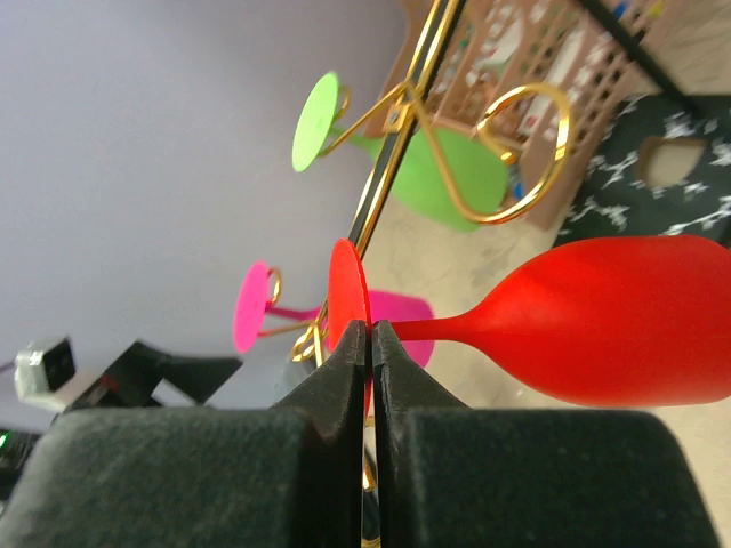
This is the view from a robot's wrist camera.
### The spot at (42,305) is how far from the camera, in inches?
About 25.8 inches

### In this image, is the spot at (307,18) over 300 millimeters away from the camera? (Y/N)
Y

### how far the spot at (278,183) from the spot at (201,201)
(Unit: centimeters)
About 12.2 centimeters

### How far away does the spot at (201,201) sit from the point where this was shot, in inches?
About 27.0 inches

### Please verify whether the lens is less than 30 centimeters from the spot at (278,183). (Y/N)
N

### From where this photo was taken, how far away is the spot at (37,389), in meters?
About 0.396 meters

